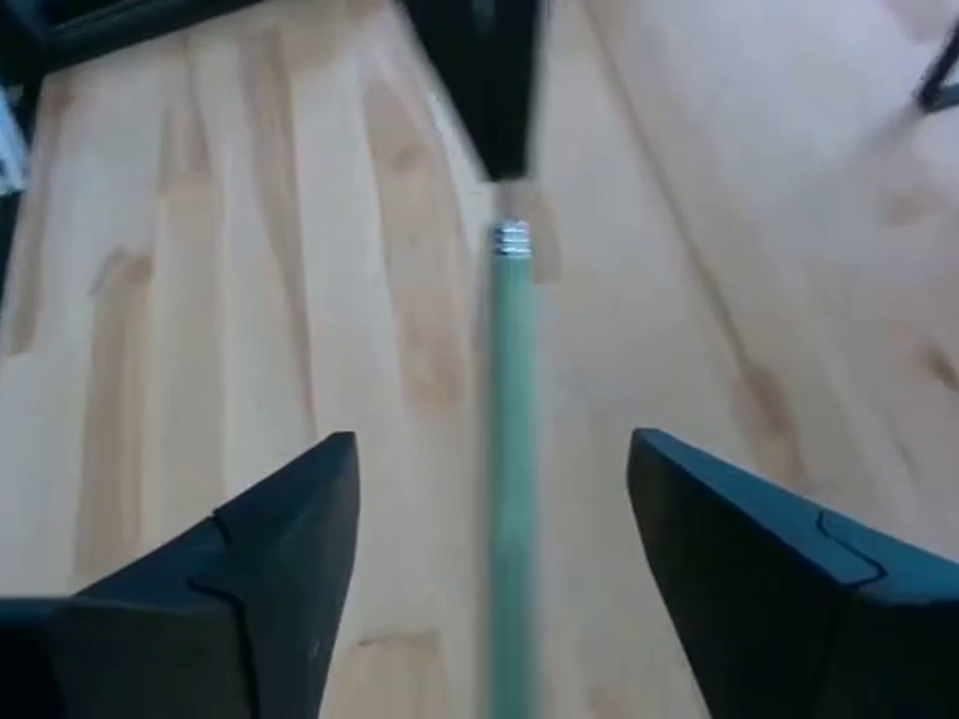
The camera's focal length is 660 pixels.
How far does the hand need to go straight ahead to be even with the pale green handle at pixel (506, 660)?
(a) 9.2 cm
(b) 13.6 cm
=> (a)
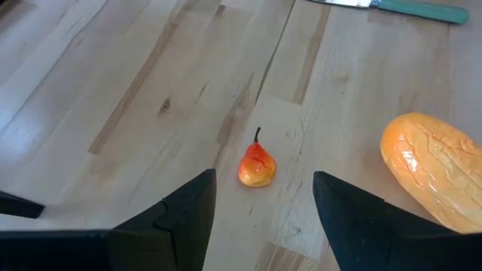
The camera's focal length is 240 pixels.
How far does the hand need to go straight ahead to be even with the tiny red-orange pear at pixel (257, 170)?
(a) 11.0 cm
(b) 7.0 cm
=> (b)
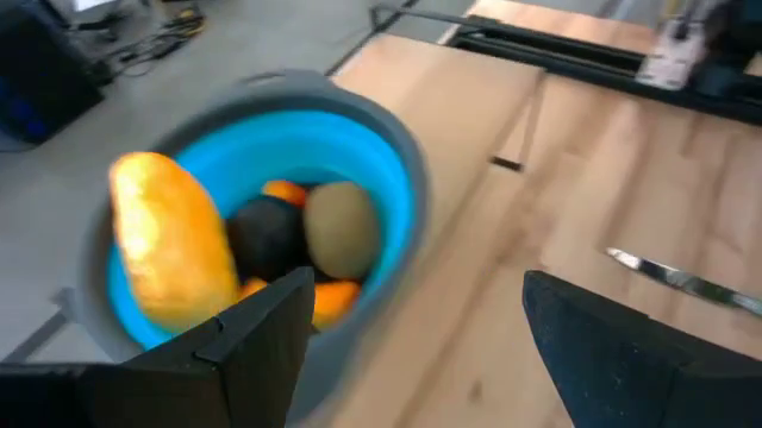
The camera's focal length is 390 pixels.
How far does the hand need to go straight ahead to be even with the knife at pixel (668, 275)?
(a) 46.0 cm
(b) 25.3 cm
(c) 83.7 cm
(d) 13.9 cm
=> (b)
